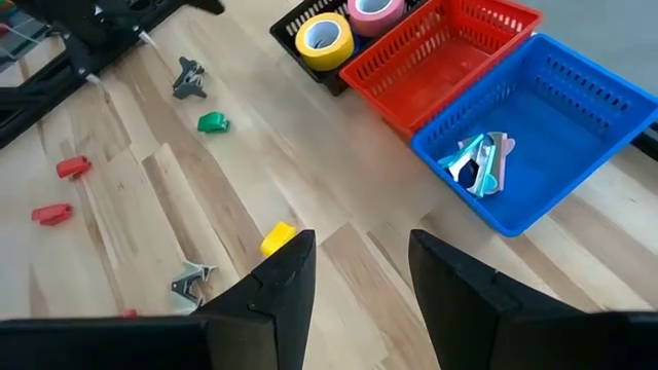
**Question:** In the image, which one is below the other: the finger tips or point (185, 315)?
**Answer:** point (185, 315)

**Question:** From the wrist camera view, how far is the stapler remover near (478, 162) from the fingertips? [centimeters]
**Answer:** 22

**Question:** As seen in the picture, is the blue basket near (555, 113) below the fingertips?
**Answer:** no

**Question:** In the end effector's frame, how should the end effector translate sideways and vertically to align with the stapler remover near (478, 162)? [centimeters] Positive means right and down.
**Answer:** 11, 3

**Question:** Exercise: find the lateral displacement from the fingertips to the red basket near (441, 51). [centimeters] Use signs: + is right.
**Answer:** 11

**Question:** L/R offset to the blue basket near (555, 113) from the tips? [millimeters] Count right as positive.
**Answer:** 198

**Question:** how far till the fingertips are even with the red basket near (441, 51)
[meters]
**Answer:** 0.31

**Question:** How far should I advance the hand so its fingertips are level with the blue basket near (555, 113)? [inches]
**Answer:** 9

